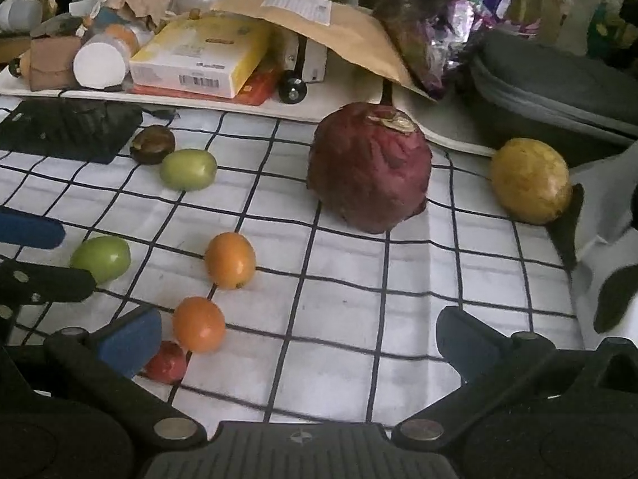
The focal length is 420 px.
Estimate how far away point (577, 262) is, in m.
0.234
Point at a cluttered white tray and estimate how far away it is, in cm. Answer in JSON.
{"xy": [447, 124], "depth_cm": 32.8}
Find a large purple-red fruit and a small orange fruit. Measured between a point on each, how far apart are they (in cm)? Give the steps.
Large purple-red fruit: pixel (369, 159), depth ~ 22.3 cm
Small orange fruit: pixel (229, 253), depth ~ 21.7 cm
Difference in the image plane ~ 8.9 cm
Depth difference = 22.3 - 21.7 = 0.6 cm
Distance = sqrt(difference in the image plane**2 + depth difference**2) = sqrt(8.9**2 + 0.6**2) = 8.9 cm
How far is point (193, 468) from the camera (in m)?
0.047
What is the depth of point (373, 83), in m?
0.372
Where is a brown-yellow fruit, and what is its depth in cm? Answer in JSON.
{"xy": [528, 174], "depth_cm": 25.0}
